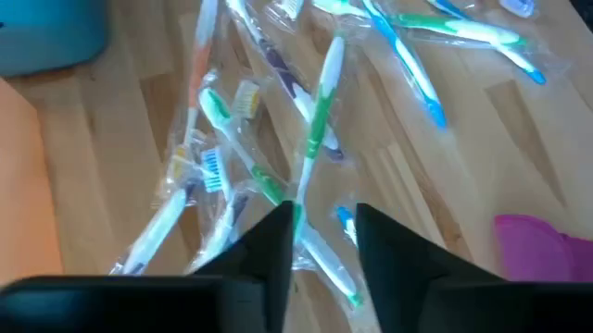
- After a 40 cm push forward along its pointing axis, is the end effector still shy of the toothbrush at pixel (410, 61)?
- no
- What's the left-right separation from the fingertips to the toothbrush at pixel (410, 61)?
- right: 8.2 cm
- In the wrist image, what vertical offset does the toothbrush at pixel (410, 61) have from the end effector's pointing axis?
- up: 5.5 cm
